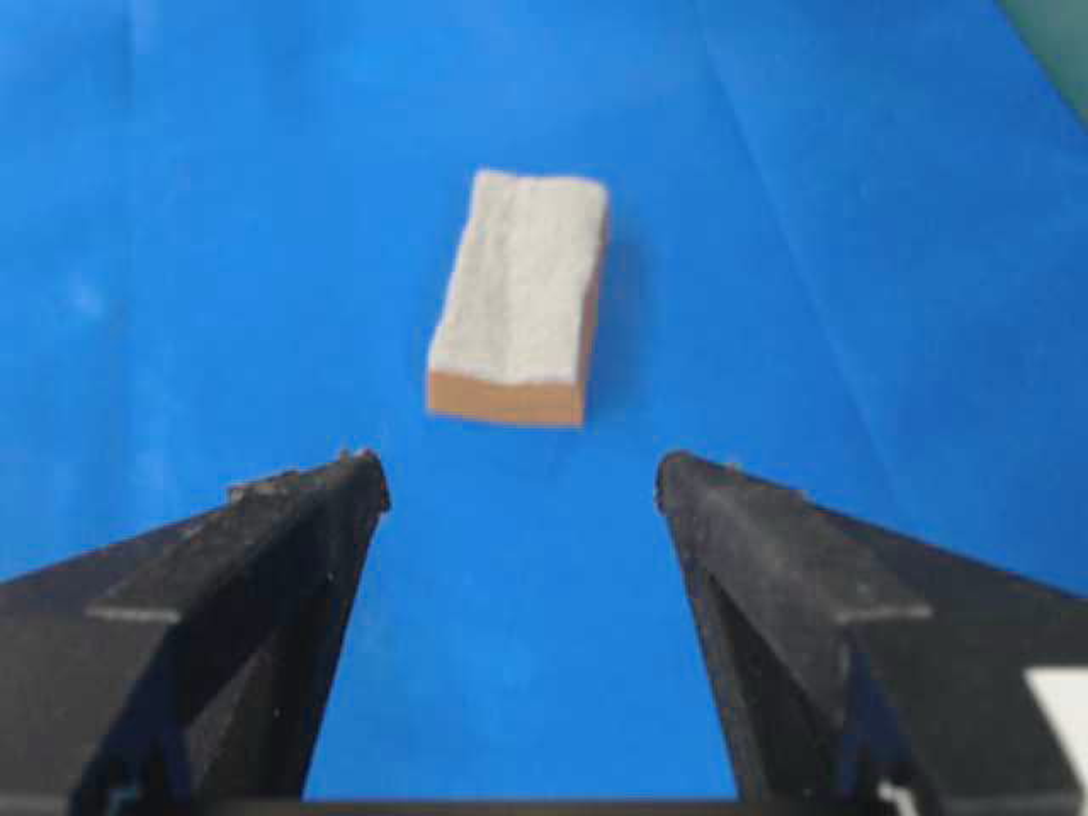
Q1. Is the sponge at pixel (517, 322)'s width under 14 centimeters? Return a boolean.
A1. True

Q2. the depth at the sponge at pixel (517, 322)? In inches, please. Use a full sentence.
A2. Measured from the camera, the sponge at pixel (517, 322) is 16.3 inches away.

